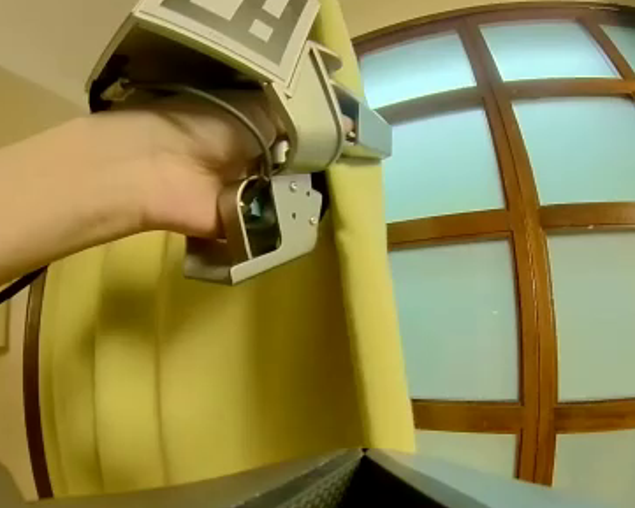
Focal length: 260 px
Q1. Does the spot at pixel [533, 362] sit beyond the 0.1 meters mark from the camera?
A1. yes

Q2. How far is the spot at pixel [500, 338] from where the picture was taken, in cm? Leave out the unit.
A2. 26.8

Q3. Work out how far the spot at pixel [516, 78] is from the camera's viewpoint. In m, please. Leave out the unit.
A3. 0.362

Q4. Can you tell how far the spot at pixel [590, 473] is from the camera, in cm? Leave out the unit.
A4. 14.3

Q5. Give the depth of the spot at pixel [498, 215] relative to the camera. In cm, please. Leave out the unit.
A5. 31.7

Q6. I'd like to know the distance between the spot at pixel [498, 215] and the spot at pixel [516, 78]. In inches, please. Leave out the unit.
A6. 11.3

